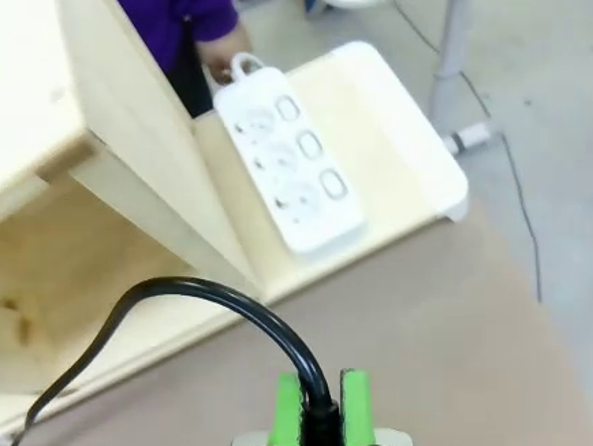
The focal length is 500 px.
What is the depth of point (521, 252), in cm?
136.4
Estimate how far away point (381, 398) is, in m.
0.437
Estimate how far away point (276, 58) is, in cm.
162.3
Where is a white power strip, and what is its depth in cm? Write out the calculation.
Position in the image: (313, 204)
Opposite edges: (247, 169), (317, 131)
Size in pixels = √((317 - 247)² + (169 - 131)²) = 80 px
Actual size ≈ 6.7 cm
Depth = focal length · actual size / size in pixels = 500 · 6.7 / 80 = 41.9 cm
